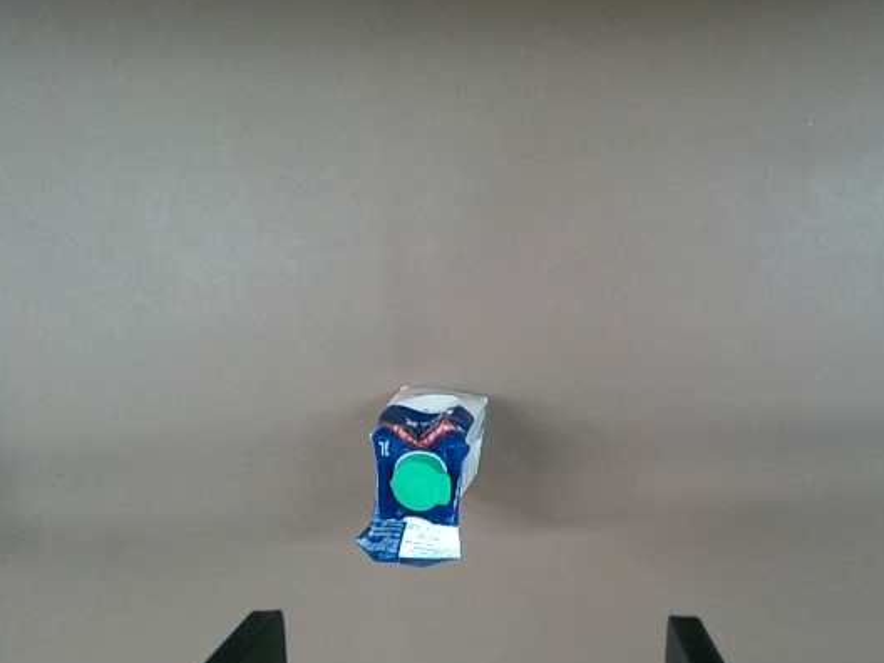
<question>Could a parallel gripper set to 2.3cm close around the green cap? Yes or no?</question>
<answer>no</answer>
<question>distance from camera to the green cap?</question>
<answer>Approximately 37.0cm.</answer>
